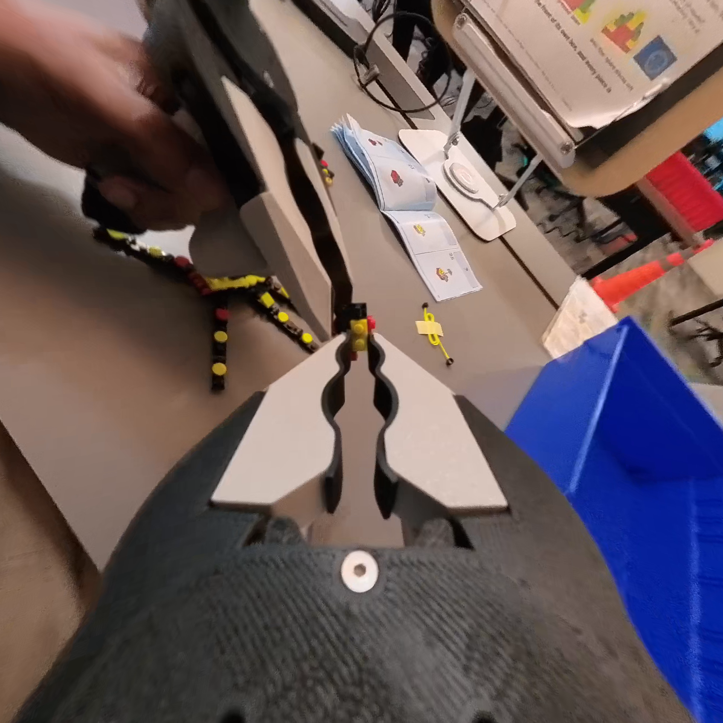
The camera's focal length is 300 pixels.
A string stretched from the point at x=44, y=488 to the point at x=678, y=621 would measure 45.3cm.
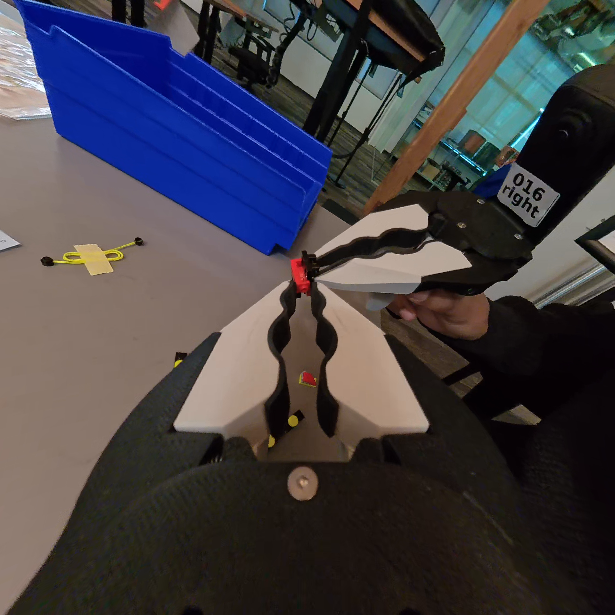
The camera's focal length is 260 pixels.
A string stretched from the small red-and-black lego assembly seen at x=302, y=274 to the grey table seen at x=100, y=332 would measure 15.3cm.
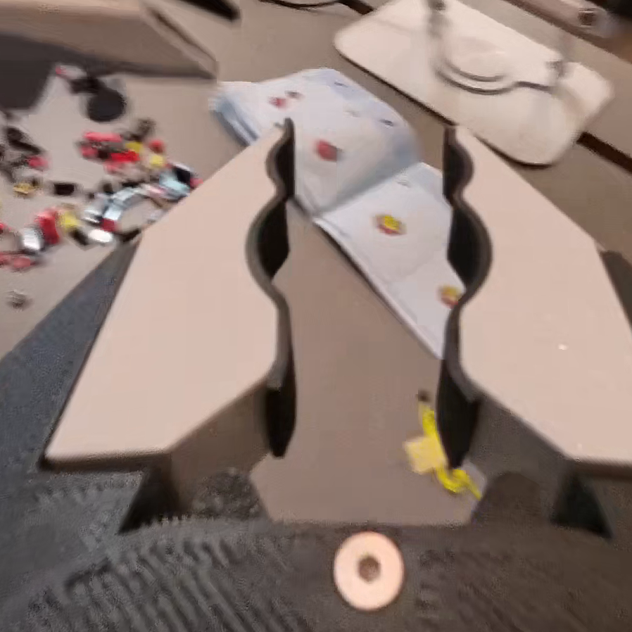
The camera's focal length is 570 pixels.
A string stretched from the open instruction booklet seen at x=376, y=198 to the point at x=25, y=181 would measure 23.1cm.
